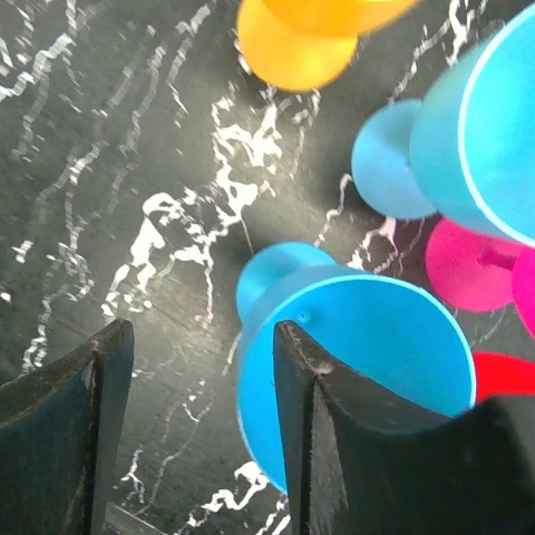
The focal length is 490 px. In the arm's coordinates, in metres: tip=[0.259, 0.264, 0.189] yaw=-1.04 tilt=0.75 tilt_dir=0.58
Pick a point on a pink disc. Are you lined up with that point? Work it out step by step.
Pink disc: at (469, 259)
Where the gripper would land, going straight down: (224, 267)
Gap right in the picture ≈ 0.162 m
Gap up in the picture ≈ 0.005 m
Picture right, in the arm's axes = (cos(yaw), sin(yaw)) = (cos(-1.04), sin(-1.04)) = (0.506, -0.862)
Picture up, in the arm's axes = (-sin(yaw), cos(yaw)) = (0.862, 0.506)
Move = gap right · picture right + gap up · picture up = 0.162 · (0.506, -0.862) + 0.005 · (0.862, 0.506) = (0.086, -0.137) m
Goal = tip + move = (0.259, 0.264) + (0.086, -0.137) = (0.345, 0.127) m
Distance to move = √(0.086² + (-0.137)²) = 0.162 m
Lined up (within 0.02 m)? 0.162 ≥ 0.02, so no
